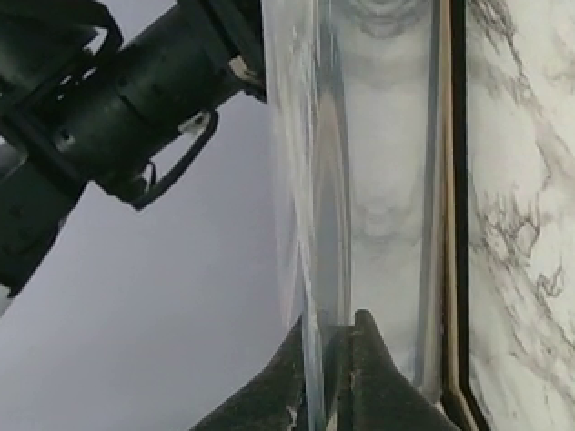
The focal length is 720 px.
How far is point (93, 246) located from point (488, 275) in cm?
51.8

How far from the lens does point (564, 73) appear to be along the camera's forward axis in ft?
0.777

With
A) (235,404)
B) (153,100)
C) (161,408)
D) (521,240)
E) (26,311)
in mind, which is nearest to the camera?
(235,404)

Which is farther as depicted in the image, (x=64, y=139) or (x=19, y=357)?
(x=19, y=357)

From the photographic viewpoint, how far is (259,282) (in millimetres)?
807

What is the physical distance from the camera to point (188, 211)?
769 millimetres

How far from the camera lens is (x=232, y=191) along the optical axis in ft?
2.491

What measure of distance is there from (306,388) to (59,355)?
0.792m

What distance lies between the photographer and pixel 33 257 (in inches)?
17.16

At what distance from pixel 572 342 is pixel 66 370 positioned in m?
0.697

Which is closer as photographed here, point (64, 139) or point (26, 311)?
point (64, 139)

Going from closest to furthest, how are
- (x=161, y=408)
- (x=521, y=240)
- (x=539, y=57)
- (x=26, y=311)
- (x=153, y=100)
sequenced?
1. (x=539, y=57)
2. (x=521, y=240)
3. (x=153, y=100)
4. (x=26, y=311)
5. (x=161, y=408)

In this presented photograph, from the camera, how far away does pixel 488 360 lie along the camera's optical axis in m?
0.382

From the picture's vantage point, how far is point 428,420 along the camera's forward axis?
8.4 centimetres

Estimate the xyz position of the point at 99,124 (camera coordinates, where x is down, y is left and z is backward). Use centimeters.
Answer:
(-5.0, 10.2, -40.9)

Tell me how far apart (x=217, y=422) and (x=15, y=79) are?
354mm

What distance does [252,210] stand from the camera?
76.9 cm

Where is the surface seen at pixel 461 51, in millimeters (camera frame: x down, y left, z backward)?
(-84, -89, -359)

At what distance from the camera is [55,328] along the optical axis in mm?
819

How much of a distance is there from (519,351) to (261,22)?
21.2cm

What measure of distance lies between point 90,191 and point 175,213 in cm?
8.7

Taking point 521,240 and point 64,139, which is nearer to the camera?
point 521,240

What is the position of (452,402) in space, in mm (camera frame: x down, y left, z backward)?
(117, -103, -435)
